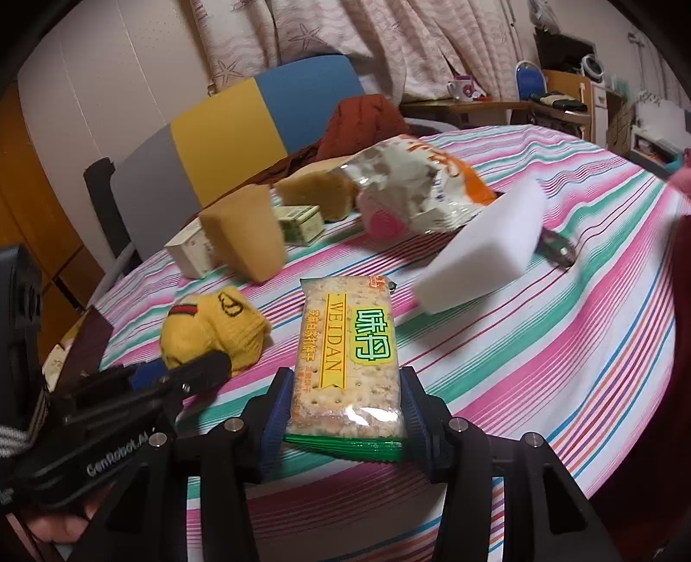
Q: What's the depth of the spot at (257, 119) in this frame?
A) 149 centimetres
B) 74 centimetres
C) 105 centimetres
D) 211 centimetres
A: B
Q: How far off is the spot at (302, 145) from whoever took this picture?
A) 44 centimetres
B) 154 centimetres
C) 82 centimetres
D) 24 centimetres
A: C
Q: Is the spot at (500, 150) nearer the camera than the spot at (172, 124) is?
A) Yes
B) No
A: A
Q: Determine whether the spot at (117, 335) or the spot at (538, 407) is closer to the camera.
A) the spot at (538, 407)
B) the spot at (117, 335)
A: A
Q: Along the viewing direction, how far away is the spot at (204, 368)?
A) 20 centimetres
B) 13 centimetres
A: B
